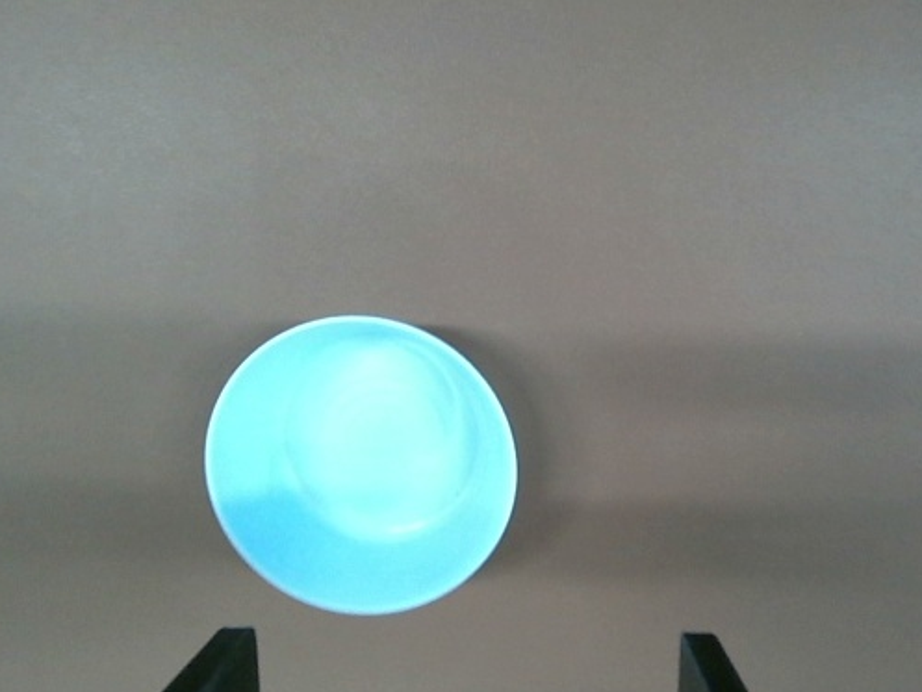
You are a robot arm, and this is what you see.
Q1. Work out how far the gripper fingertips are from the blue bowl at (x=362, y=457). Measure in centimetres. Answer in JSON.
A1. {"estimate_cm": 17}

